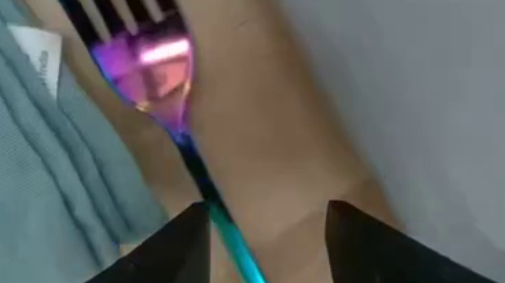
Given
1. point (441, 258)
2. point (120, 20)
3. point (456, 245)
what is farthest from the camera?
point (456, 245)

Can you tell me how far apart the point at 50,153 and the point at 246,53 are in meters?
0.057

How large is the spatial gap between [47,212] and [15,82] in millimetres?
36

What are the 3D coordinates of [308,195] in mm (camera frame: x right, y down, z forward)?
(15, 15, 123)

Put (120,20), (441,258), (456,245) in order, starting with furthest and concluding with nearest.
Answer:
(456,245) → (120,20) → (441,258)

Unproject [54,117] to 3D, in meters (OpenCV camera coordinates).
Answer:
(-0.051, -0.006, 0.112)

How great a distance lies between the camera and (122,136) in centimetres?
11.5

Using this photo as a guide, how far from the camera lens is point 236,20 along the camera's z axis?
4.31 inches

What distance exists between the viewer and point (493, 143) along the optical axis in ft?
0.419

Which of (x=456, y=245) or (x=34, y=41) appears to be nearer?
(x=34, y=41)

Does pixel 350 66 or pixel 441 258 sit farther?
pixel 350 66

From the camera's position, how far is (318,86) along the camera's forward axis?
11.6cm

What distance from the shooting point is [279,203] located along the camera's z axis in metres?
0.123

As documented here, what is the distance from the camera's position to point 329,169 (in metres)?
0.122

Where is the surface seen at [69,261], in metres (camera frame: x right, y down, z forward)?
(-0.052, 0.034, 0.123)

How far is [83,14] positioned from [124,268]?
65 mm

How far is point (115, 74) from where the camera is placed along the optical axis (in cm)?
10.9

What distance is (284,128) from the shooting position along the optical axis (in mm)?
117

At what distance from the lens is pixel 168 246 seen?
0.257ft

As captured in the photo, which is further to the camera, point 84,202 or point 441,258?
point 84,202

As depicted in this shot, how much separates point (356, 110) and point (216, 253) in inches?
2.18

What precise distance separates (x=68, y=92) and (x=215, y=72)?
3.8cm

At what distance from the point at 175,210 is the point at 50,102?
0.142ft
